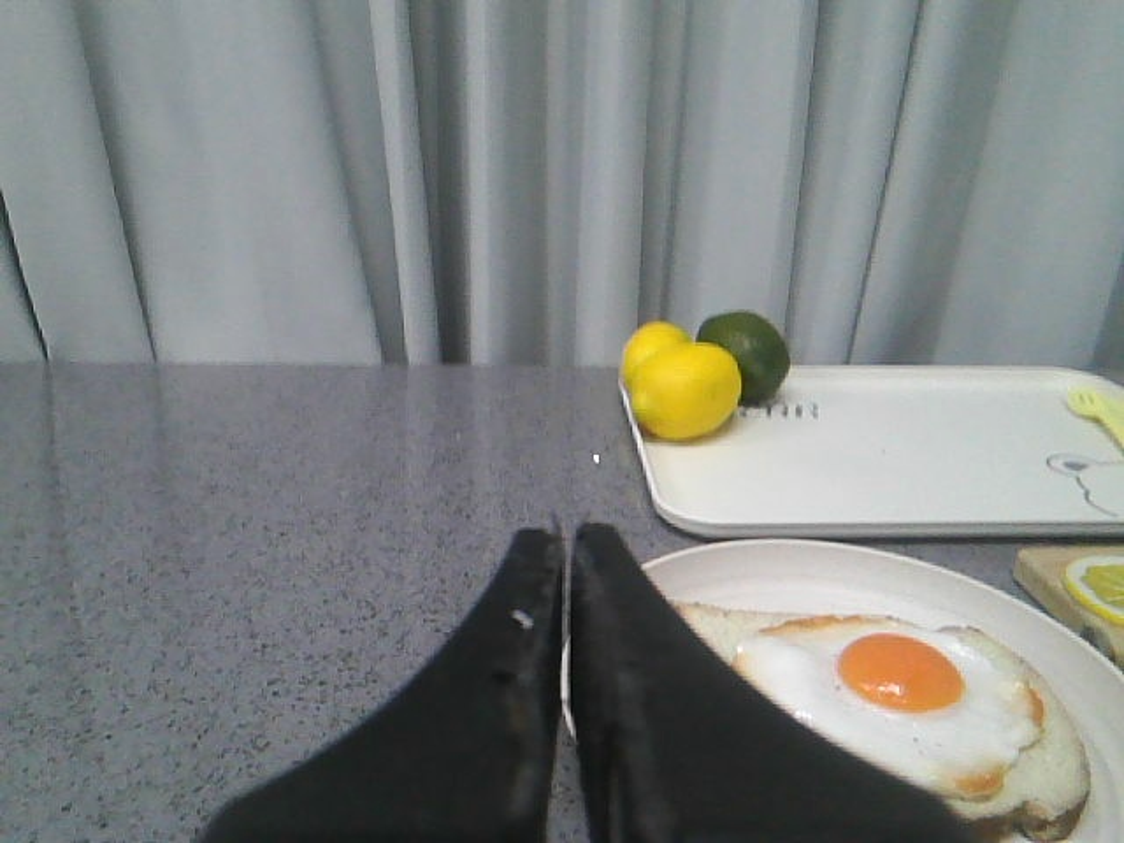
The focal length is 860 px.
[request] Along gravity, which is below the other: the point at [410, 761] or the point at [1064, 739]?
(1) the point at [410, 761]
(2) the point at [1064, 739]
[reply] (2) the point at [1064, 739]
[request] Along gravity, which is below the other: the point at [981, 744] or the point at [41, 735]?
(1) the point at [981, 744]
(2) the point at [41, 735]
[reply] (2) the point at [41, 735]
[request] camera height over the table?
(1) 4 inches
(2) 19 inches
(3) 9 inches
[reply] (3) 9 inches
